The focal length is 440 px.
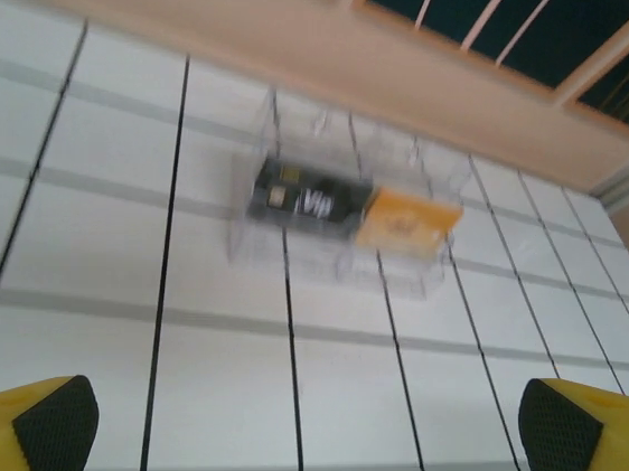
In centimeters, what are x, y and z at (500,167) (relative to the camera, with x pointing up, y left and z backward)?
(10.1, -27.5, -66.0)

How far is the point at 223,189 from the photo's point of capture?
38.8cm

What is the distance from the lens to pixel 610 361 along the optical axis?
51.3 centimetres

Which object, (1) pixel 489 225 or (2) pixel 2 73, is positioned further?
(1) pixel 489 225

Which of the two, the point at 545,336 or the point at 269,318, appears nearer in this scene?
the point at 269,318

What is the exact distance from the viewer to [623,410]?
2.98 inches

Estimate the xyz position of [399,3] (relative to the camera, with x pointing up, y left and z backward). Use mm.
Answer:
(254, -93, -487)

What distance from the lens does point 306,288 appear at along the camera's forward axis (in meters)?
0.370

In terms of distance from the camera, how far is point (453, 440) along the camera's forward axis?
1.159ft

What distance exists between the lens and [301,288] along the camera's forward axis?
0.368 m

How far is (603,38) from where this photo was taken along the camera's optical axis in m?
0.552

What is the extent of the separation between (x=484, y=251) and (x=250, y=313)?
311 millimetres

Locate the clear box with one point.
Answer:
(337, 207)

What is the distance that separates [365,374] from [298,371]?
0.059m

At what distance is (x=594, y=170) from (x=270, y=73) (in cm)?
56.9

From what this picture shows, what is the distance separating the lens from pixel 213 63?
0.481 meters

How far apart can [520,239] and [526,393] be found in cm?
52.8
